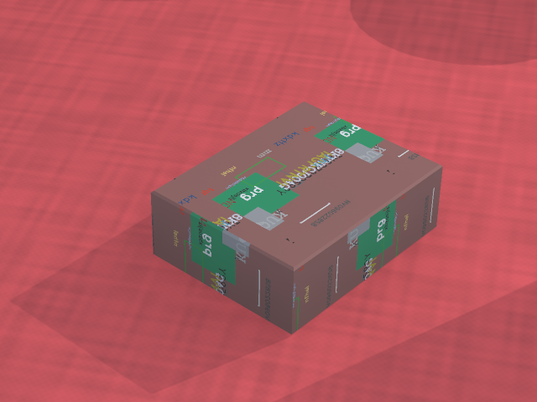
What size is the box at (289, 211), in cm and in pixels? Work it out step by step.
Actual size ≈ 8.5 cm
Endpoints: (199, 280), (386, 139)
Size in the image = √((386 - 199)² + (280 - 139)²) = 234 px
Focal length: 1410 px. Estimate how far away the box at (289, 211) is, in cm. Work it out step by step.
Depth = focal length · actual size / size in the image = 1410 · 8.5 / 234 = 51.2 cm
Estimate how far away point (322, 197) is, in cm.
47.4
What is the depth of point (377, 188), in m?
0.479
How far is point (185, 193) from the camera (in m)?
0.474
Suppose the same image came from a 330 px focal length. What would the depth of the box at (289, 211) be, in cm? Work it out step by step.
Depth = focal length · actual size / size in the image = 330 · 8.5 / 234 = 12.0 cm
